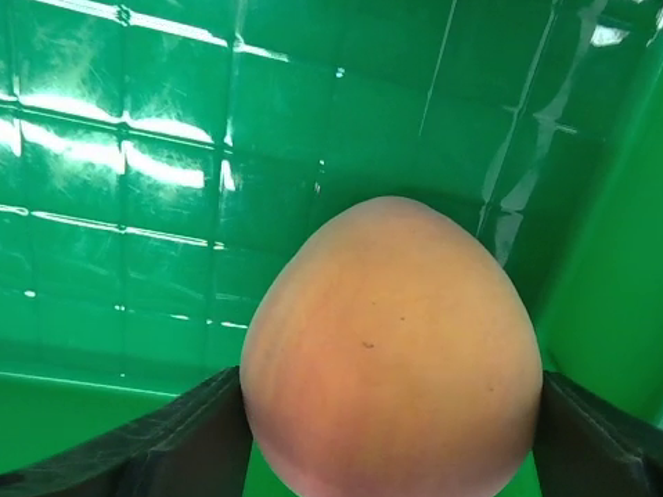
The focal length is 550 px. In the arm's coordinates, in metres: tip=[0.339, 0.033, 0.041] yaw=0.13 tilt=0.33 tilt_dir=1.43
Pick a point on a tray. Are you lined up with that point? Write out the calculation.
Tray: pixel (79, 183)
Where the gripper would land: (382, 374)
Offset right in the picture ≈ -0.080 m
Offset up in the picture ≈ 0.045 m
Picture right, in the arm's axes = (cos(yaw), sin(yaw)) = (cos(0.13), sin(0.13)) = (0.992, 0.130)
Picture up, in the arm's axes = (-sin(yaw), cos(yaw)) = (-0.130, 0.992)
Move = offset right × picture right + offset up × picture up = -0.080 × (0.992, 0.130) + 0.045 × (-0.130, 0.992) = (-0.085, 0.034) m
New position = tip + move = (0.339, 0.033) + (-0.085, 0.034) = (0.254, 0.067) m
Length of the move = √((-0.085)² + 0.034²) = 0.092 m
Lined up (within 0.02 m)? 0.092 ≥ 0.02, so no
